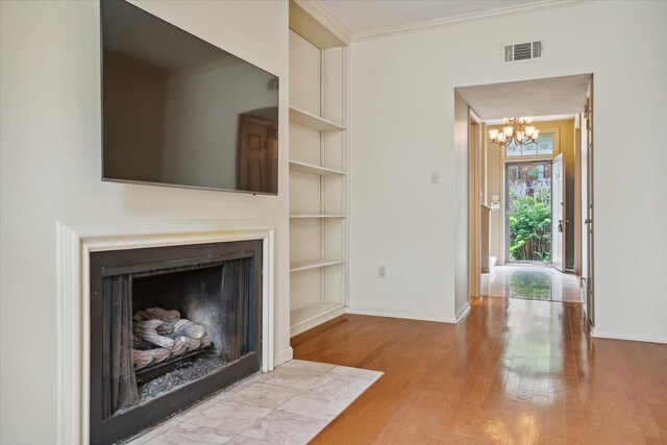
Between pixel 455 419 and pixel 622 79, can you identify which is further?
pixel 622 79

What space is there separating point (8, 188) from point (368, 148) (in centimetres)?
343

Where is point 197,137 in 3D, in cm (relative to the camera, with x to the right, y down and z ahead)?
(-63, -40, 220)

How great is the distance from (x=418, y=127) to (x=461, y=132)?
466 mm

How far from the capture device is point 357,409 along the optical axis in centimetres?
236

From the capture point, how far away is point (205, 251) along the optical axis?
2420 mm

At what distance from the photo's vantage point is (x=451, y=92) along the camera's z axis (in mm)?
4270

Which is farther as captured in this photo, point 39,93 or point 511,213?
point 511,213

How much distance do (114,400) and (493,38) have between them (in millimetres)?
3931

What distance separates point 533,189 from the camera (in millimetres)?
9594

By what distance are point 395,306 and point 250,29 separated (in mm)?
2810

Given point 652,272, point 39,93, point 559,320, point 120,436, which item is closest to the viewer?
point 39,93

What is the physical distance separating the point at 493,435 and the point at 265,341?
4.53ft

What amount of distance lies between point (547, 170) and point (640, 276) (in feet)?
20.5

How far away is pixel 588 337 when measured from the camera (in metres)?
3.74

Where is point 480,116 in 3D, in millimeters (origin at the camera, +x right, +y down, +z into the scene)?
(1684, -1214, 5402)

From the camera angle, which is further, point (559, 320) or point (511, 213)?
point (511, 213)

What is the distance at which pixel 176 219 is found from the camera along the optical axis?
7.34 ft

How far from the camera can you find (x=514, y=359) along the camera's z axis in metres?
3.17

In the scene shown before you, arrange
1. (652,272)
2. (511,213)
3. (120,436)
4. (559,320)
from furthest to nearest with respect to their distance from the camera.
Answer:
(511,213)
(559,320)
(652,272)
(120,436)

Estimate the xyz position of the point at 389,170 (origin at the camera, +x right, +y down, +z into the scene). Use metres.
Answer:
(0.53, -0.50, 4.54)

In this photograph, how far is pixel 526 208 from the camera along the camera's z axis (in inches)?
378

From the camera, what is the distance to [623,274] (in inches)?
147
